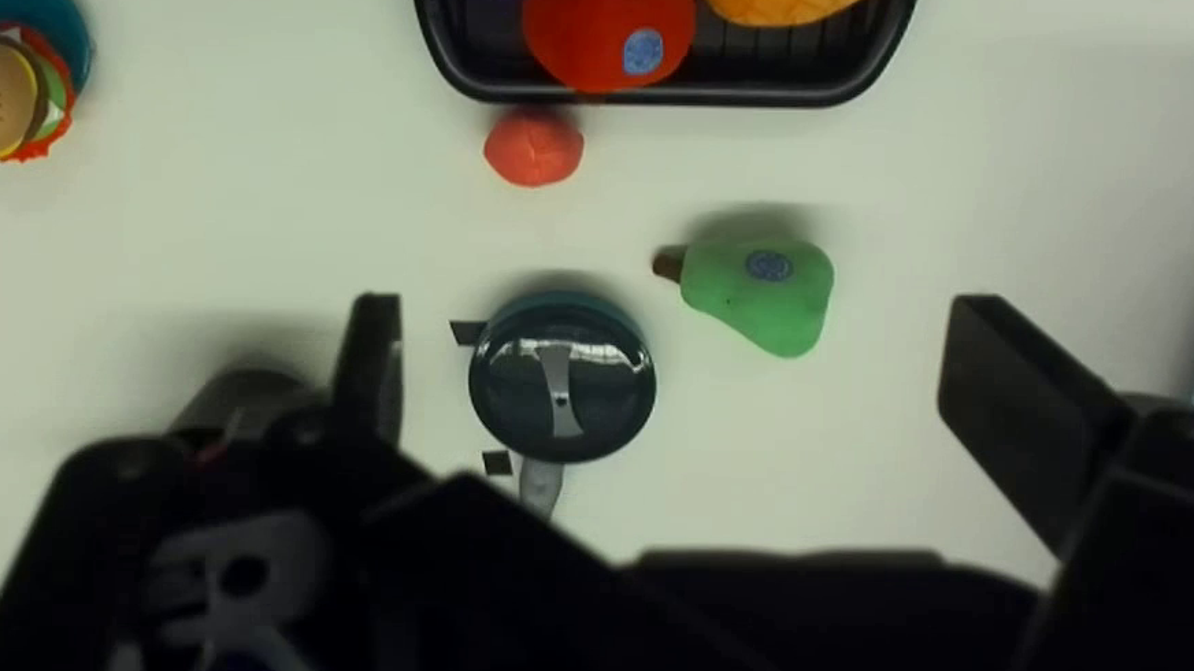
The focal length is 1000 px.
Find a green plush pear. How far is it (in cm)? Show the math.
Position in the image: (757, 282)
Edge pixels: (698, 243), (824, 318)
Size in the image = sqrt((824 - 698)^2 + (318 - 243)^2) = 147 px
Physical size: about 7.8 cm
Distance = focal length * physical size / size in the image = 1000 * 7.8 / 147 = 53.1 cm
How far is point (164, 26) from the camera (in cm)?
58.0
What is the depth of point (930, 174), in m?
0.564
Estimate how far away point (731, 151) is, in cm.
56.9
